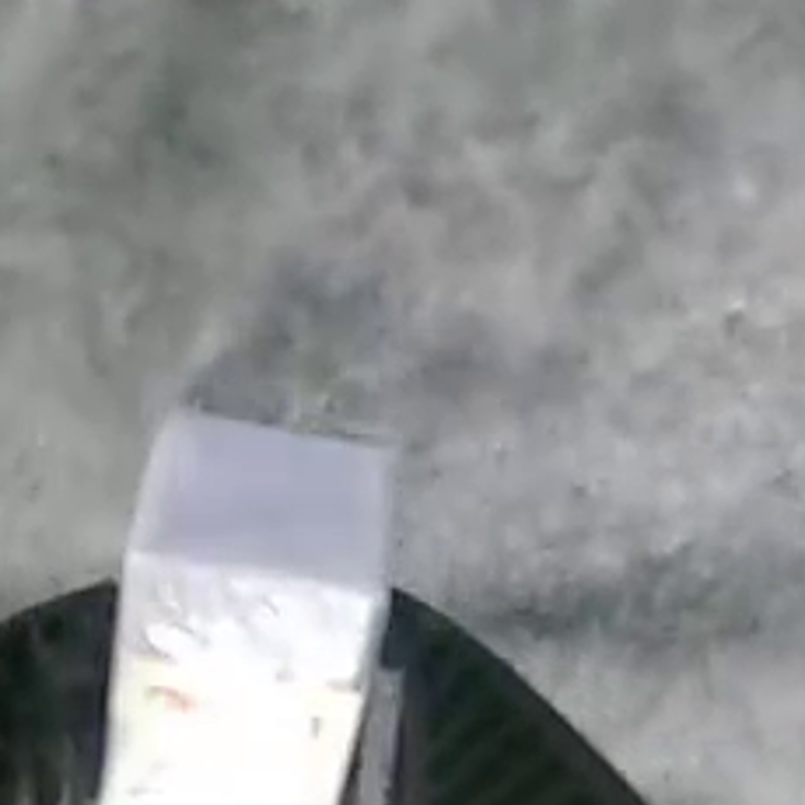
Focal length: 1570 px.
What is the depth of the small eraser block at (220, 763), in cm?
12.3
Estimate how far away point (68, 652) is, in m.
0.125
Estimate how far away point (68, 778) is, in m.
0.122
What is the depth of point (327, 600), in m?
0.115
